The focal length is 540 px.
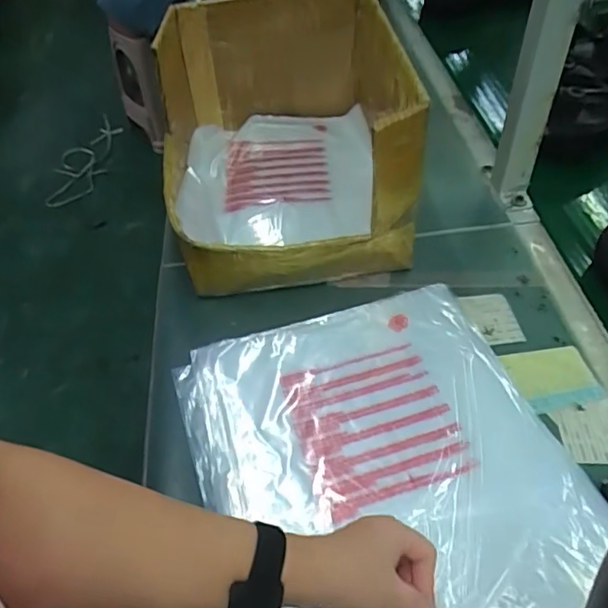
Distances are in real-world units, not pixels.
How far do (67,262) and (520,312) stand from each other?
1.395 metres

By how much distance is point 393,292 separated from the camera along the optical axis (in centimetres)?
69.0

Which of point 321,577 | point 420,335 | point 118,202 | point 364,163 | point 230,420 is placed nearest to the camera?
point 321,577

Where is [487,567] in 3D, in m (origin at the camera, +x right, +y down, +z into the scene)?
(0.158, 0.228, 0.465)

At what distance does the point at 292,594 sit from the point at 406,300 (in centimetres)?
39.7

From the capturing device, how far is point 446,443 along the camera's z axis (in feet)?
1.815

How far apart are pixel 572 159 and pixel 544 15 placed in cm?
32.9

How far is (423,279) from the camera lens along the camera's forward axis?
2.297ft

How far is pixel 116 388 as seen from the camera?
141.2 centimetres

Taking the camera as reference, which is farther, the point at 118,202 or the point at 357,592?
the point at 118,202

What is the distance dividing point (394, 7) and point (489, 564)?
89.6cm

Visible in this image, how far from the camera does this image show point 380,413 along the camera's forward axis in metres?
0.580

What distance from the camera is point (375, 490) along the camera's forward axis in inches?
20.68

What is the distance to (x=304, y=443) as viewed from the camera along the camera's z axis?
0.558 metres

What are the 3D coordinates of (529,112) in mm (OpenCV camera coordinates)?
(277, -235, 679)

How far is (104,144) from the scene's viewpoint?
1902 millimetres

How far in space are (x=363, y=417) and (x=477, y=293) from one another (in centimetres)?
22.9

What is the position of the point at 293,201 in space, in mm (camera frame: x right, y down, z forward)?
(-15, -148, 795)

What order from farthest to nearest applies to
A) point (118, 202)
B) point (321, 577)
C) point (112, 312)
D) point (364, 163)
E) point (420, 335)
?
point (118, 202), point (112, 312), point (364, 163), point (420, 335), point (321, 577)

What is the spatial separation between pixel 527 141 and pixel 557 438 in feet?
1.271

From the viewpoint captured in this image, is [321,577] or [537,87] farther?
[537,87]

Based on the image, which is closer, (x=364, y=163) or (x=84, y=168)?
(x=364, y=163)

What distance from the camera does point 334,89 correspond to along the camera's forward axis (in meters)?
0.897
